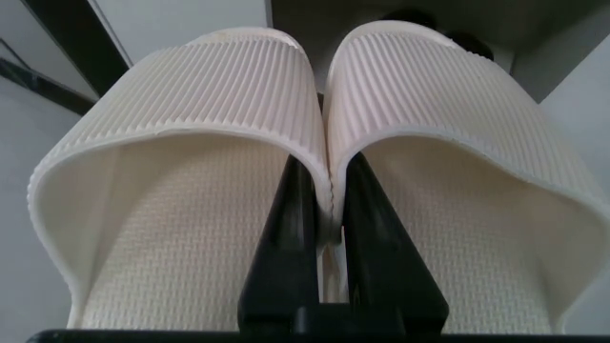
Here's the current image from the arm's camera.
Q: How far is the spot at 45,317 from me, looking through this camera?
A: 26.1 inches
